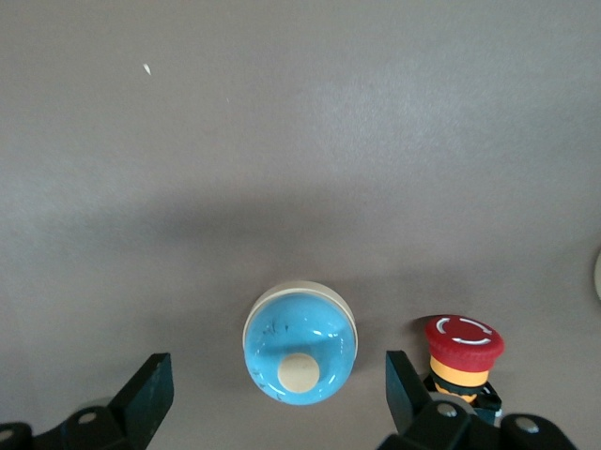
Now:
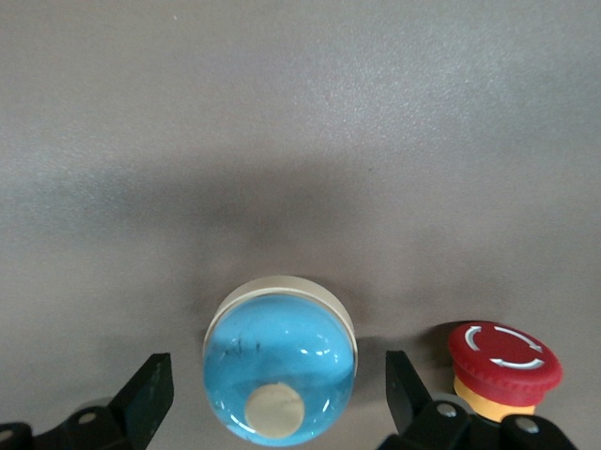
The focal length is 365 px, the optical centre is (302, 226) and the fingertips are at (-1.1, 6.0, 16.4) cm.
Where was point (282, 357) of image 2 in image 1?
[303, 336]
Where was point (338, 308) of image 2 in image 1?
[342, 304]
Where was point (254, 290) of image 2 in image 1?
[281, 290]
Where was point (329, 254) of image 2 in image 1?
[334, 264]
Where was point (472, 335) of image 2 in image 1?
[442, 323]
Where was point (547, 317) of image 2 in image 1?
[499, 311]
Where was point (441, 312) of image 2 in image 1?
[420, 308]
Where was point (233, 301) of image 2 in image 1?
[265, 299]
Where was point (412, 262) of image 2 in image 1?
[397, 270]
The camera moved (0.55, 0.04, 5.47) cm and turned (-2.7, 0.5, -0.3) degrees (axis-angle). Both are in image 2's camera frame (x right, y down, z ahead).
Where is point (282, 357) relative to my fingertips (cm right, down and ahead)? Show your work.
Same point in image 1: (303, 336)
Lens distortion: small
Without the rotation = (303, 336) rotated by (2.7, -0.5, 0.3) degrees = (299, 317)
Disparity in y = 317 - 357 = -40 px
Pixels from centre = 317 - 226 = 91 px
Depth = (focal length * move down - pixels from centre * move ahead) / disparity = (365 * 0.04 - 91 * 5.47) / (-40) = (14.6 - 497.77) / (-40) = -483.17 / (-40) = 12.1 cm
Right of the camera = (x - centre x) * depth / focal length = (282 - 302) * 12.1 / 365 = -0.7 cm
Down from the camera = (y - centre y) * depth / focal length = (357 - 226) * 12.1 / 365 = 4.3 cm
Offset = (right, down, depth) - fingertips = (-0.7, 4.3, 12.1) - (-1.1, 6.0, 16.4) = (0.4, -1.7, -4.3) cm
Would the fingertips close on that exact spot? no
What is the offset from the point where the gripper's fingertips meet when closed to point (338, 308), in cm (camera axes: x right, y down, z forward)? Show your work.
Same point in image 1: (342, 304)
Lens distortion: small
Without the rotation = (342, 304) rotated by (2.7, -0.5, 0.3) degrees = (338, 286)
Disparity in y = 286 - 308 = -22 px
Pixels from centre = 286 - 226 = 60 px
Depth = (focal length * move down - pixels from centre * move ahead) / disparity = (365 * 0.04 - 60 * 5.47) / (-22) = (14.6 - 328.2) / (-22) = -313.6 / (-22) = 14.3 cm
Right of the camera = (x - centre x) * depth / focal length = (338 - 302) * 14.3 / 365 = 1.4 cm
Down from the camera = (y - centre y) * depth / focal length = (308 - 226) * 14.3 / 365 = 3.2 cm
Offset = (right, down, depth) - fingertips = (1.4, 3.2, 14.3) - (-1.1, 6.0, 16.4) = (2.5, -2.8, -2.1) cm
Would the fingertips close on that exact spot? no
